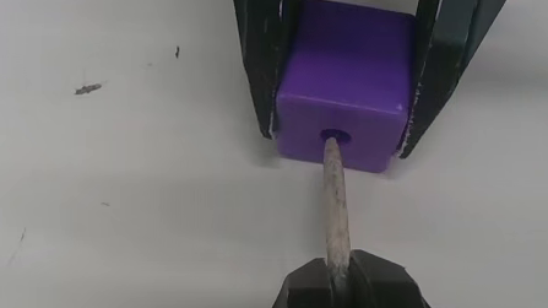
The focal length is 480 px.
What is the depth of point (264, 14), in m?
0.099
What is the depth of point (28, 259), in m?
0.119
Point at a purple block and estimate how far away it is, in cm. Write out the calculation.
Position in the image: (347, 80)
Edge pixels: (337, 133), (359, 6)
Apparent size = sqrt((359 - 337)^2 + (133 - 6)^2) = 129 px
Real size ≈ 3.1 cm
Distance from the camera = focal length * real size / apparent size = 480 * 3.1 / 129 = 11.5 cm
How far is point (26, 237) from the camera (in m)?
0.121
